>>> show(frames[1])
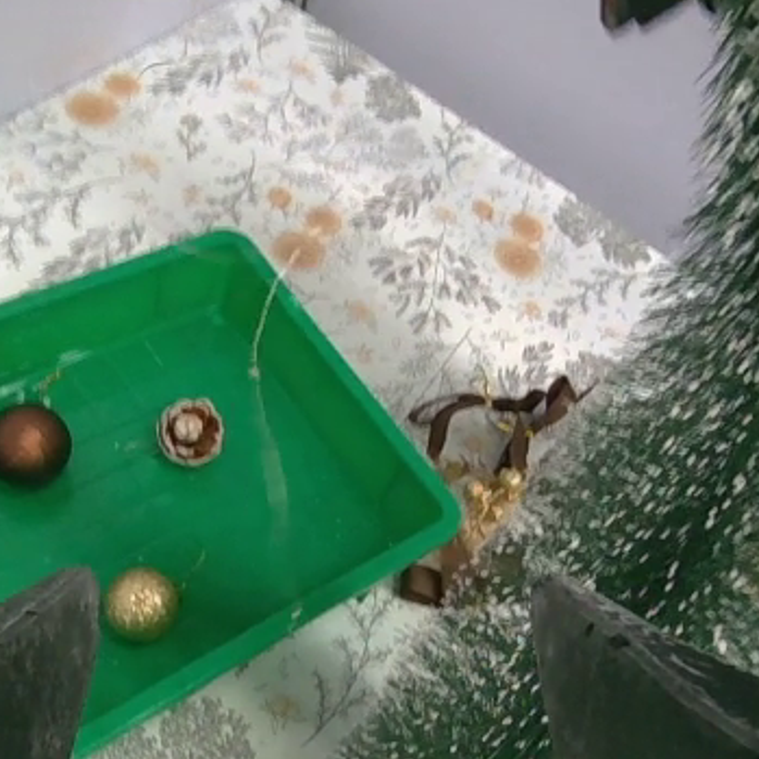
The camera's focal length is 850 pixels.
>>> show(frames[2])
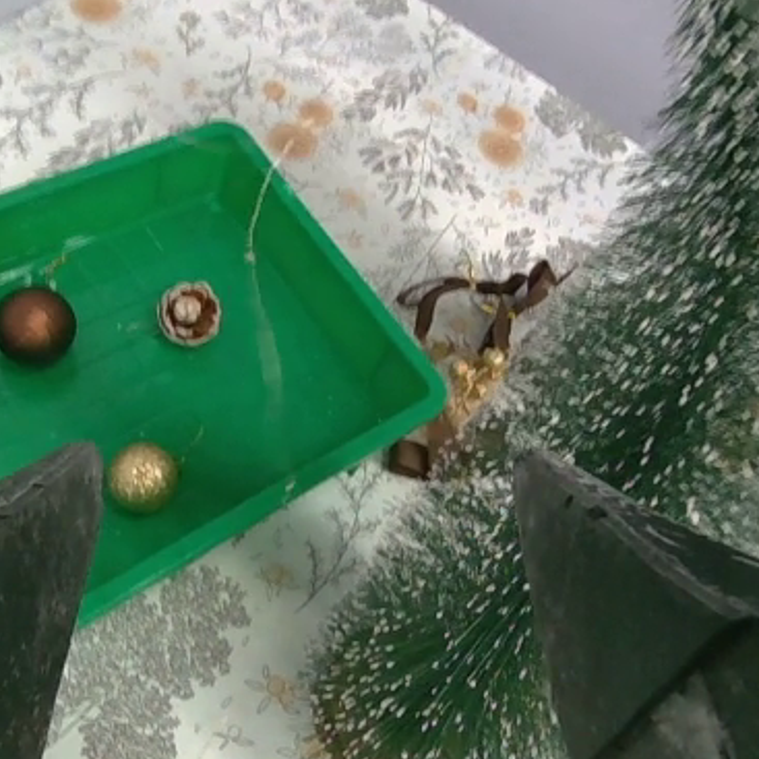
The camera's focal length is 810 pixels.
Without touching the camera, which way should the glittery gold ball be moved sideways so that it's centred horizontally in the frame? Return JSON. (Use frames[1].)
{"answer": "right"}
